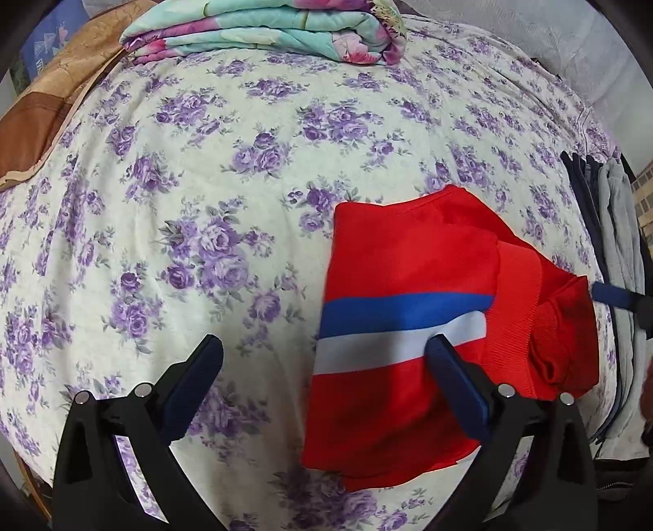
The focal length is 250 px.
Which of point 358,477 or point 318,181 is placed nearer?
point 358,477

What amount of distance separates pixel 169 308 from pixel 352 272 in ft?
0.36

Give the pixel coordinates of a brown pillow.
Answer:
(44, 110)

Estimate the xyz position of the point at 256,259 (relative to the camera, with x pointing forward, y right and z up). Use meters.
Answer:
(0.152, -0.042, 0.006)

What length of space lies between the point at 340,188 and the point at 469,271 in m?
0.11

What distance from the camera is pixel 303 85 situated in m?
0.22

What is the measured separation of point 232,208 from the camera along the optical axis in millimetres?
161

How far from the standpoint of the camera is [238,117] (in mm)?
190

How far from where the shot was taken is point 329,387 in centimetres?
10.8

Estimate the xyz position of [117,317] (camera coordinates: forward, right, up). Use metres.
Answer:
(0.118, -0.132, -0.031)

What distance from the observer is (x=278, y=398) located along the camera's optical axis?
12.3cm

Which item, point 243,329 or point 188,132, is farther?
point 188,132

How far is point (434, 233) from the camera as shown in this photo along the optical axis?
12.9 centimetres

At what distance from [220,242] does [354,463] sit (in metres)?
0.15

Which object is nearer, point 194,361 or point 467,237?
point 194,361

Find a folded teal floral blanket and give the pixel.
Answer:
(265, 32)

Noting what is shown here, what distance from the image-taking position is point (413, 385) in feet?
0.33

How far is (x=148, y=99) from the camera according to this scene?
0.591ft

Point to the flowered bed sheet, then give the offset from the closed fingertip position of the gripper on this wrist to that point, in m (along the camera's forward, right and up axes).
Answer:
[203,184], offset (0.033, -0.089, 0.097)

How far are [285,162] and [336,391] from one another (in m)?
0.16

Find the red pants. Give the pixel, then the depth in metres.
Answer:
[412, 261], 0.119 metres
